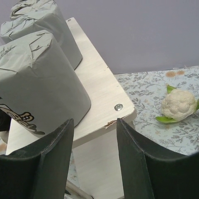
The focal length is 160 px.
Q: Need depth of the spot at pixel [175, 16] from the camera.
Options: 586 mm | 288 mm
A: 586 mm
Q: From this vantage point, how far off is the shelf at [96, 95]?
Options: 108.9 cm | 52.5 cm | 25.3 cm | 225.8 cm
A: 25.3 cm
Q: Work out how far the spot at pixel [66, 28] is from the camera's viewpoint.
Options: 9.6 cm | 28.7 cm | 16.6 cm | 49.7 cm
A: 28.7 cm
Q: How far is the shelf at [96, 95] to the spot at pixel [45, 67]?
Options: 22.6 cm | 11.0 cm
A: 11.0 cm
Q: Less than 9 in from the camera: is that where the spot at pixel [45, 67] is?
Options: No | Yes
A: Yes
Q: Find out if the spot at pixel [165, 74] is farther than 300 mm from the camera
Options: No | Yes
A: Yes
